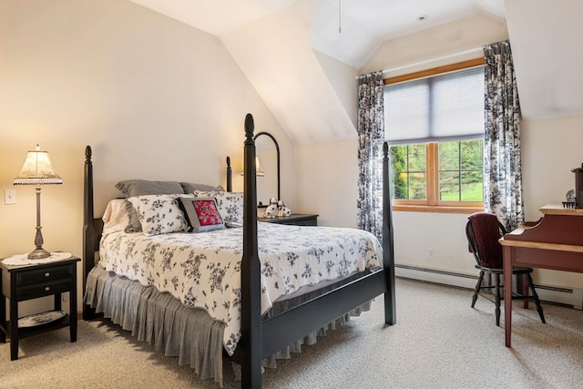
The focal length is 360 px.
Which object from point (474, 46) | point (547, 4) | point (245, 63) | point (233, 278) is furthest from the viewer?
point (245, 63)

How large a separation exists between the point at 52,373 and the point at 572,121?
14.9ft

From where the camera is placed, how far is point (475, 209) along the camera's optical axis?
12.5ft

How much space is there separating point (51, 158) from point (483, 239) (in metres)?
3.73

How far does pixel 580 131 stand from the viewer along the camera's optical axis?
3.21m

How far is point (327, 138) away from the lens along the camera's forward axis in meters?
4.88

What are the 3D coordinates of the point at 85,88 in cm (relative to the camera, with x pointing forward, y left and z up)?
(313, 181, 93)

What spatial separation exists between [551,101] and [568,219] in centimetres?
149

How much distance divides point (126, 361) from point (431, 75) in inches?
157

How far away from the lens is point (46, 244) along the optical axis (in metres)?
2.92

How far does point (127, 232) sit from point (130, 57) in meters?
1.72

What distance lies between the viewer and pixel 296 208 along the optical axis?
208 inches

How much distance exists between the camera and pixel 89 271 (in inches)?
120

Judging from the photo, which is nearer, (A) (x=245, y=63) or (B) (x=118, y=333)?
(B) (x=118, y=333)

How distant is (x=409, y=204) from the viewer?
170 inches

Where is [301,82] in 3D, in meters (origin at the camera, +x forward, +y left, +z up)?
(4.32, -0.12, 1.36)

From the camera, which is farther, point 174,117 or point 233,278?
point 174,117

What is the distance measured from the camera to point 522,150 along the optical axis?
348 cm

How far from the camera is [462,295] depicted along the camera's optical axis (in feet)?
11.9

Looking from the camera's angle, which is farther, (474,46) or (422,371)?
(474,46)

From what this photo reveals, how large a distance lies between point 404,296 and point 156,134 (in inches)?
119

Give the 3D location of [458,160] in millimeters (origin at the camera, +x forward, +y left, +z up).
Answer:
(4000, -1880, 379)

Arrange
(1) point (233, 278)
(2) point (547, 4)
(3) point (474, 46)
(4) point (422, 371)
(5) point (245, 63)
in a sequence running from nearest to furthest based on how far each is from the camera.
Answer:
(1) point (233, 278) → (4) point (422, 371) → (2) point (547, 4) → (3) point (474, 46) → (5) point (245, 63)
